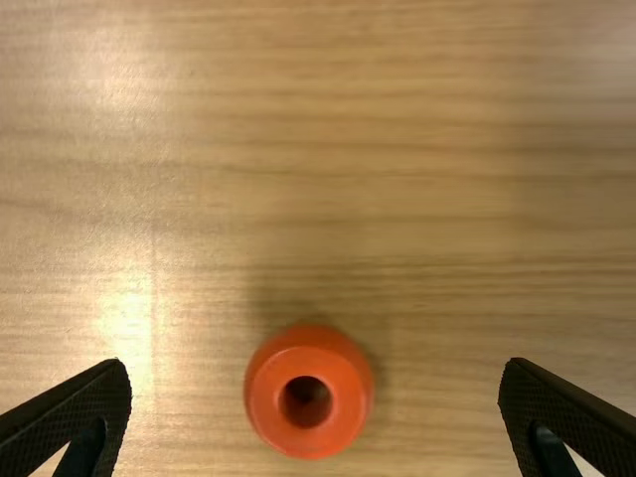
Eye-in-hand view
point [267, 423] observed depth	12 centimetres.
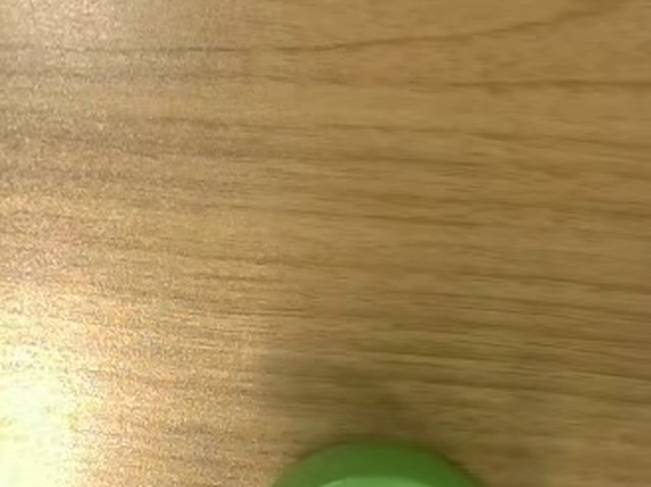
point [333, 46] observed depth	15 centimetres.
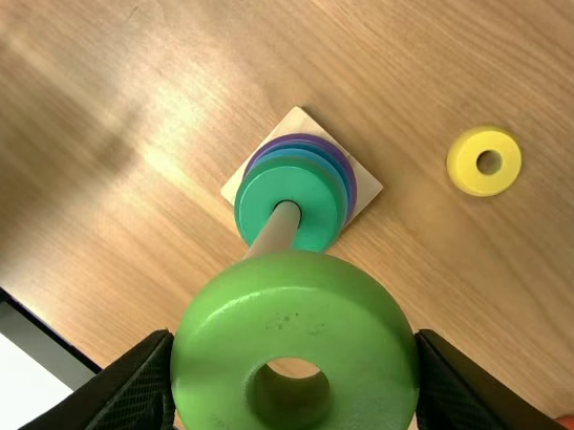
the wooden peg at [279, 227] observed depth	17 centimetres.
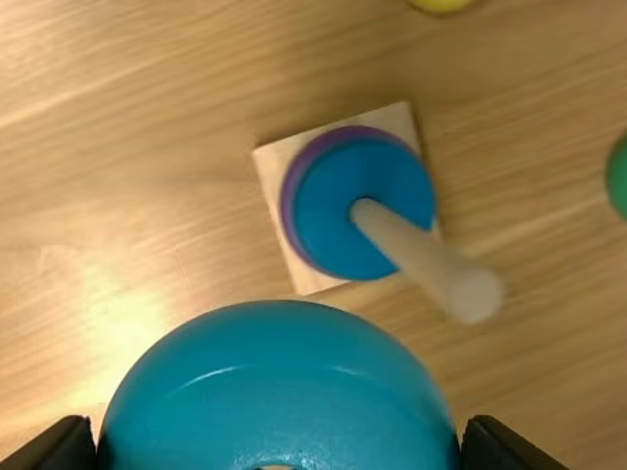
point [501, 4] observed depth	30 centimetres.
